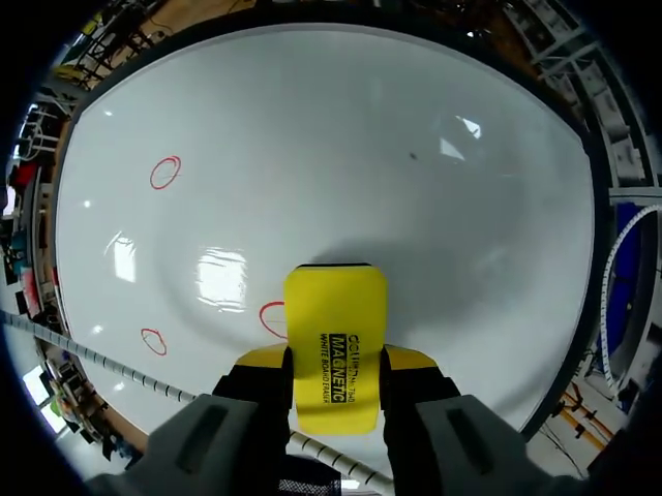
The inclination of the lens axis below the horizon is 85°.
